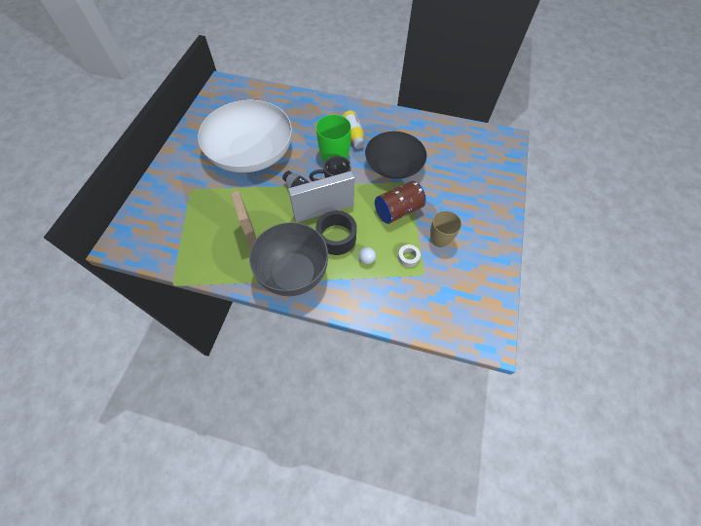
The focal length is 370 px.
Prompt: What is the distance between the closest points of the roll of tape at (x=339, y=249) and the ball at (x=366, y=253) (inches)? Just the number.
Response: 1.1

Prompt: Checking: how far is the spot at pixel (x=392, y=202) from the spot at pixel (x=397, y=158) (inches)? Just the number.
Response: 8.4

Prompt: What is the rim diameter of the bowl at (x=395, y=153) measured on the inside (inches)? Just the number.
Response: 6.4

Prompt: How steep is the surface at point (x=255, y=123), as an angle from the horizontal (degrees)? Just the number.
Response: 28

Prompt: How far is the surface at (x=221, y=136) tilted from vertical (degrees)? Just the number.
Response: 61

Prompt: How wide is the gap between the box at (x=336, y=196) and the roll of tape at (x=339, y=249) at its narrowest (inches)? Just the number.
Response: 1.1

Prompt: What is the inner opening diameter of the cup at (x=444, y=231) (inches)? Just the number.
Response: 2.5

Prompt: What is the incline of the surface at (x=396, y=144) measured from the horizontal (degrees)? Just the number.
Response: 41

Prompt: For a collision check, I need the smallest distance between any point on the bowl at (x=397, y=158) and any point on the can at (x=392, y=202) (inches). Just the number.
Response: 0.7

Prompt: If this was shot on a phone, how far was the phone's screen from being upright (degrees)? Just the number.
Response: 62

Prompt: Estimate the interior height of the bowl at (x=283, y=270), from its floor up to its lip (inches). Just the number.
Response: 3.1

